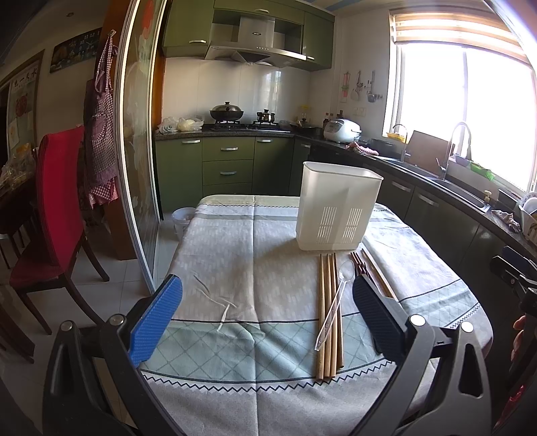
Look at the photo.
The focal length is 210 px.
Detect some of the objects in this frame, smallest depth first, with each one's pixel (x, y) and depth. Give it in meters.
- wooden chopstick: [334, 362], 0.190 m
- wooden chopstick: [340, 361], 0.193 m
- wooden chopstick: [321, 357], 0.198 m
- wooden chopstick: [388, 291], 0.294 m
- wooden chopstick: [327, 281], 0.316 m
- clear plastic spoon: [344, 278], 0.329 m
- white plastic container: [337, 202], 0.342 m
- brown fork: [360, 267], 0.351 m
- brown cutting board: [424, 149], 1.143 m
- small cooking pot: [385, 148], 1.403 m
- white rice cooker: [338, 130], 1.531 m
- white trash bin: [181, 217], 1.591 m
- small cooking pot: [226, 112], 1.680 m
- small cooking pot: [264, 116], 1.927 m

